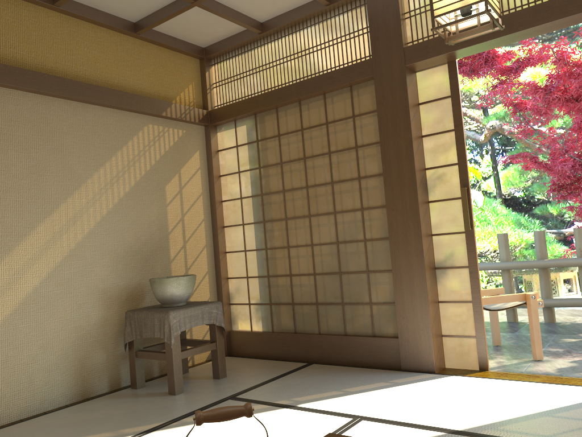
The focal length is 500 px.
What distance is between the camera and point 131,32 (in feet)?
14.0

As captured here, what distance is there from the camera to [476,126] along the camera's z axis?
30.4 feet

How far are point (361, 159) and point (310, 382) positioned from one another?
1.74 m

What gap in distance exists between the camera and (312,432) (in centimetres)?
262

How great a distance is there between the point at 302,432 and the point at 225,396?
0.93 m

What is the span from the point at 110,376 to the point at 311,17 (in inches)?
131

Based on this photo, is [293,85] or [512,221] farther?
[512,221]

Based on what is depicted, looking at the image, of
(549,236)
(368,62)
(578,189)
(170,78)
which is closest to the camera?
(368,62)

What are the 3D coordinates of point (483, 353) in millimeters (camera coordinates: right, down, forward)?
(1361, 952, 3555)

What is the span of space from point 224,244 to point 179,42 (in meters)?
1.94

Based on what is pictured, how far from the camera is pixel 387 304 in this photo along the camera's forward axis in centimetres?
388

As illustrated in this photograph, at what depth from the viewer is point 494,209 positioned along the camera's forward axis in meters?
9.12

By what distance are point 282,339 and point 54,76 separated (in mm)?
2779

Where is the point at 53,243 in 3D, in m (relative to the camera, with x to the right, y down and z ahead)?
(-1.70, 0.18, 3.62)

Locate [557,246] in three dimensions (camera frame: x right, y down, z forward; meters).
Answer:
(4.61, 0.48, 8.71)

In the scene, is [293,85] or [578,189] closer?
[293,85]

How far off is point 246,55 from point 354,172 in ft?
5.38

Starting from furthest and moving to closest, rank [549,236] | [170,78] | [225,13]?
[549,236], [170,78], [225,13]

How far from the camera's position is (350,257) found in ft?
13.4

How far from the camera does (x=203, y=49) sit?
4.95 m

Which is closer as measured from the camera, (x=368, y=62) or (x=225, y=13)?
(x=368, y=62)

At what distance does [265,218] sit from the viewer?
4615mm

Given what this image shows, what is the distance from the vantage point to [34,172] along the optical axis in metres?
3.56
